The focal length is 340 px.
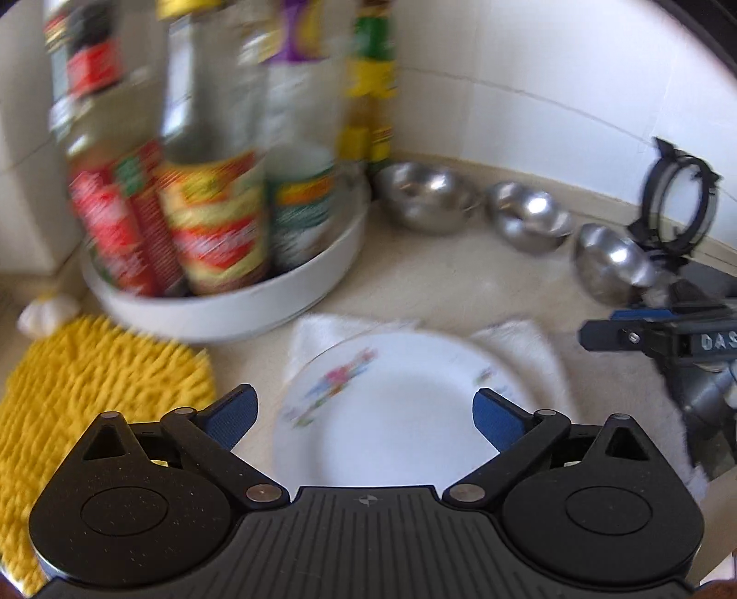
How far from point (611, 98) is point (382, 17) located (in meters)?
0.361

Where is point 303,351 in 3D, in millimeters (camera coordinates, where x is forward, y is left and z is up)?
(264, 50, -31)

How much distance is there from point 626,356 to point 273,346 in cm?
34.7

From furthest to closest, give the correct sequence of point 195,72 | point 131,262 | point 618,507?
point 131,262 → point 195,72 → point 618,507

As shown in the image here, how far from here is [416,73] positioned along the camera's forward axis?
1.183ft

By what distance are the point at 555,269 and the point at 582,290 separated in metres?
0.042

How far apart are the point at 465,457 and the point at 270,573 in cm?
19.8

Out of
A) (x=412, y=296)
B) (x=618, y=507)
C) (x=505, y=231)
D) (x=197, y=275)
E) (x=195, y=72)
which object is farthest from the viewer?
(x=505, y=231)

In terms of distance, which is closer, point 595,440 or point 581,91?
point 595,440

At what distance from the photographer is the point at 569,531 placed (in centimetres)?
4.1

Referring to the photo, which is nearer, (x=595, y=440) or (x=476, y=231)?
(x=595, y=440)

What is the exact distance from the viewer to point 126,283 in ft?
0.675

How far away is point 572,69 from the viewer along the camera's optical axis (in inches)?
12.83

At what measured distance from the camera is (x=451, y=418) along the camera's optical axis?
0.745 ft

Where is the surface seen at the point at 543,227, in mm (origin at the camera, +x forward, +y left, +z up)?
(383, -219, 104)

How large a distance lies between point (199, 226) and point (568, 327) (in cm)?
33.8

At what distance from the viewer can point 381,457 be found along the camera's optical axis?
0.676 feet

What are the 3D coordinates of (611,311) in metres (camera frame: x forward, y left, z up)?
(0.333, -0.285, 0.001)

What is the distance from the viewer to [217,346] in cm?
26.0

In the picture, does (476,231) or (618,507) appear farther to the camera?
(476,231)

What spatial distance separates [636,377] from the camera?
0.267 m

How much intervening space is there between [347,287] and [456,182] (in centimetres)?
19.6

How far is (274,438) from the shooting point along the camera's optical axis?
0.648ft
